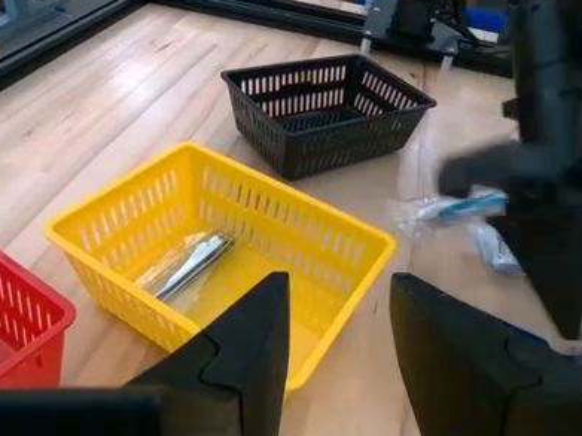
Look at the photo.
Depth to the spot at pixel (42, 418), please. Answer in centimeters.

3.5 cm.

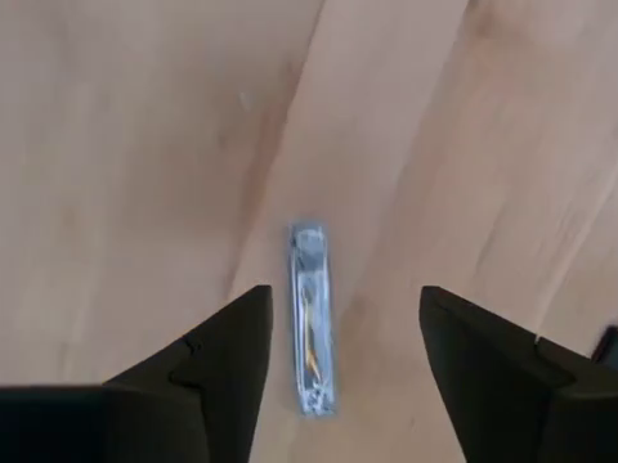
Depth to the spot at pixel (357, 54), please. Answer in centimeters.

13.8 cm.

